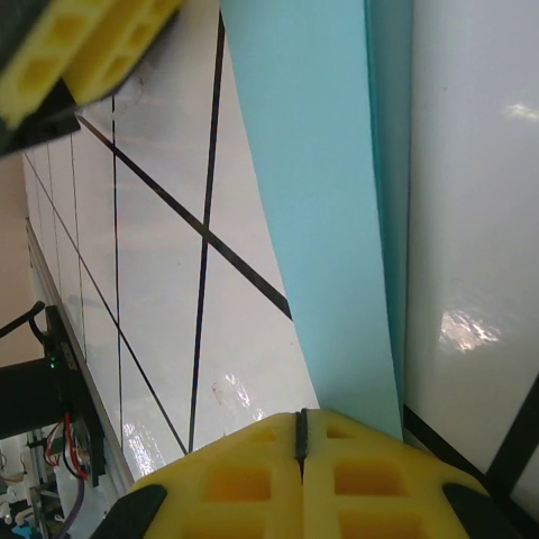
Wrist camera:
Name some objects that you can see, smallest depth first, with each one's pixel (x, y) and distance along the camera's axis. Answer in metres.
1. light blue paper strip: [390, 23], 0.064 m
2. light blue paper strip: [301, 70], 0.078 m

